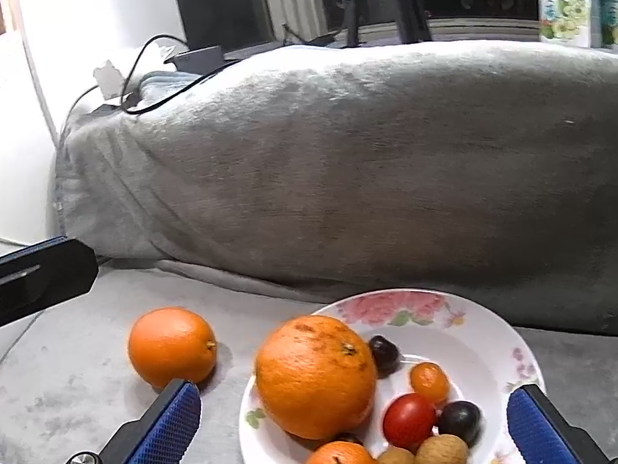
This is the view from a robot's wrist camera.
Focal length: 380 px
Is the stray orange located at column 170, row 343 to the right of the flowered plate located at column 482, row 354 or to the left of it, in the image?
left
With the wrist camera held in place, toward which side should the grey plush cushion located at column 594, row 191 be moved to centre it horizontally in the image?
left
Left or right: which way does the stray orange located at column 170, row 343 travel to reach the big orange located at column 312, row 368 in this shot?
right
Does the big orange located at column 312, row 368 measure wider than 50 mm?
Yes.
